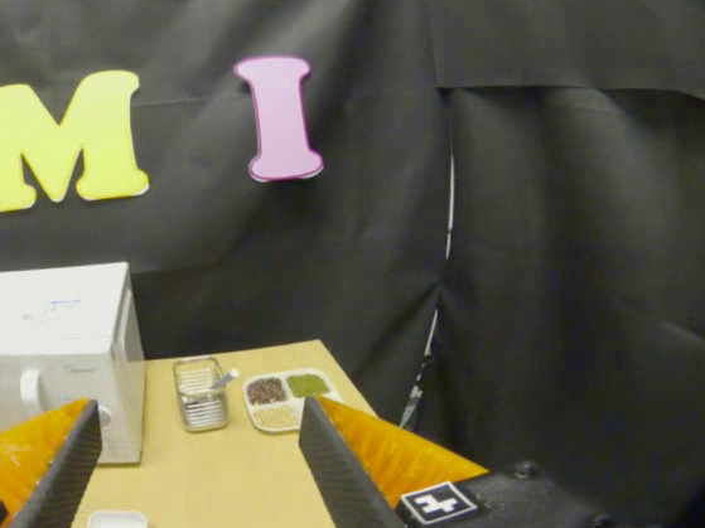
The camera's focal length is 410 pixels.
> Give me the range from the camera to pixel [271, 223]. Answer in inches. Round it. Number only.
34
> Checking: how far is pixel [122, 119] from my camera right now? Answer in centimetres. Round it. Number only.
67
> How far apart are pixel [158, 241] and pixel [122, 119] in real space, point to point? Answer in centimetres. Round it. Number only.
31
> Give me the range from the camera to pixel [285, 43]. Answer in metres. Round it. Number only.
0.76
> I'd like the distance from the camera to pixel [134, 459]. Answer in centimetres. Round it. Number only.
45
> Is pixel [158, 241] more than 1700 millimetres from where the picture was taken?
No
